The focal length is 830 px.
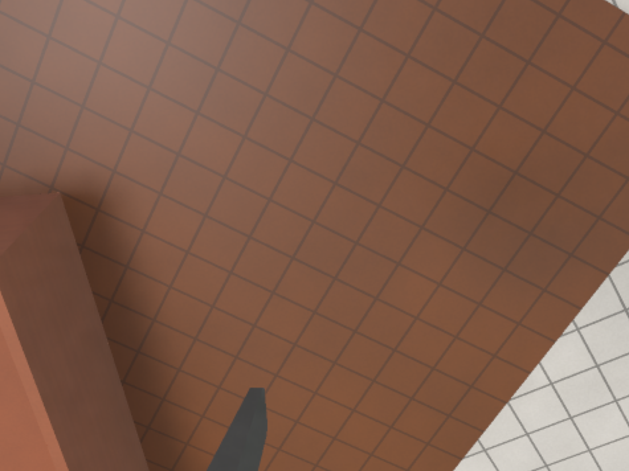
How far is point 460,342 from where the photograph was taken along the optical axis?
262mm

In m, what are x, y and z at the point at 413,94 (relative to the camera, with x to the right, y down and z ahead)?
(0.027, -0.038, 0.226)

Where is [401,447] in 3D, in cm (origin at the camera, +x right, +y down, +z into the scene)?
(3.0, 7.3, 28.6)

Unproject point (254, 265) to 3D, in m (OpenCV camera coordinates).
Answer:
(-0.018, 0.009, 0.259)

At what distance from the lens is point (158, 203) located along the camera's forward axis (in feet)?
0.829

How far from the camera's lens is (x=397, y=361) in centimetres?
26.9

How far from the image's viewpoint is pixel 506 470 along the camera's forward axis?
286 mm

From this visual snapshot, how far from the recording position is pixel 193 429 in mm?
293

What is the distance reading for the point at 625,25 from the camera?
209mm

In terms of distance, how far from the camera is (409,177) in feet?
0.780

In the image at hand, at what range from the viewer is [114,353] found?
0.924 ft

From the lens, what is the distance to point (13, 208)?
0.818 ft
